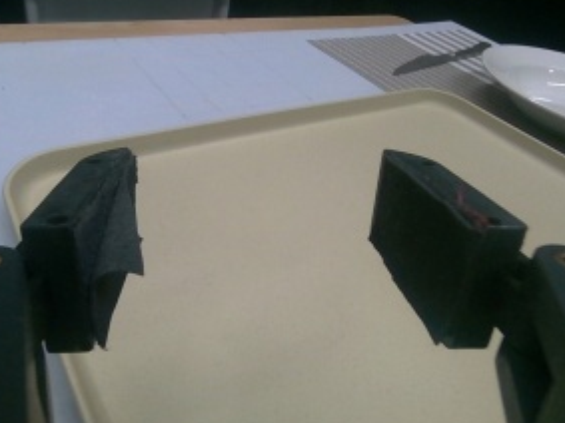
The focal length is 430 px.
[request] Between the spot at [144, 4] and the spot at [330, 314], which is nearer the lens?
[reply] spot at [330, 314]
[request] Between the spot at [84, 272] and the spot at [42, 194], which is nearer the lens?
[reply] spot at [84, 272]
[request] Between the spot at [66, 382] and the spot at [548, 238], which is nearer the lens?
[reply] spot at [66, 382]
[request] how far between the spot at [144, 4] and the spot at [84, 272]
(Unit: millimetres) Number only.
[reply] 1821
